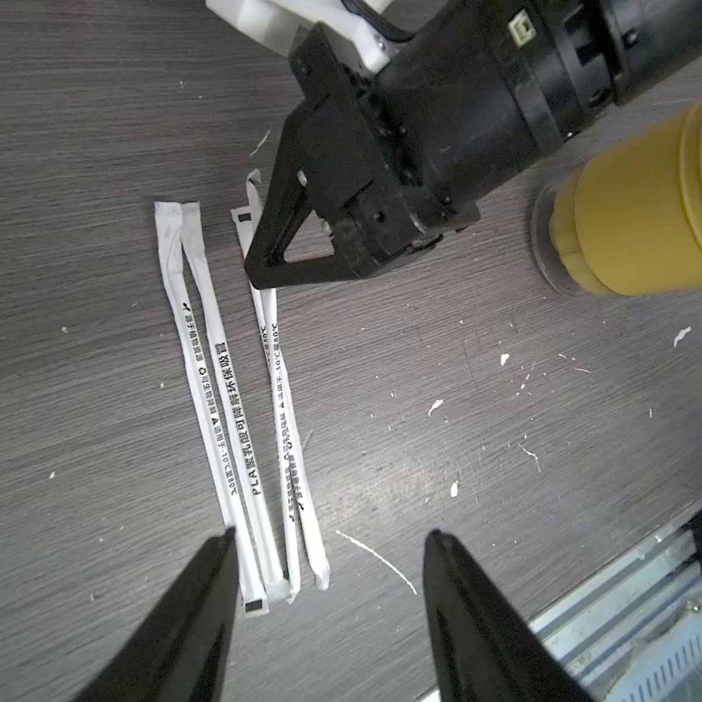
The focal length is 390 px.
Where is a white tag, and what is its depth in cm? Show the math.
Pixel: (167, 210)
Edge pixels: (163, 202), (252, 613)
Apparent size = √((252 − 163)² + (613 − 202)²) = 421 px
Real size ≈ 23.1 cm
Distance from the camera = focal length × real size ÷ apparent size = 390 × 23.1 ÷ 421 = 21.4 cm
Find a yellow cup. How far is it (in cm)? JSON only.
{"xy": [678, 213], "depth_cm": 23.8}
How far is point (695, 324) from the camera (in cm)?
40.7
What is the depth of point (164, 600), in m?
0.075
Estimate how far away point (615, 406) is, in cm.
35.8
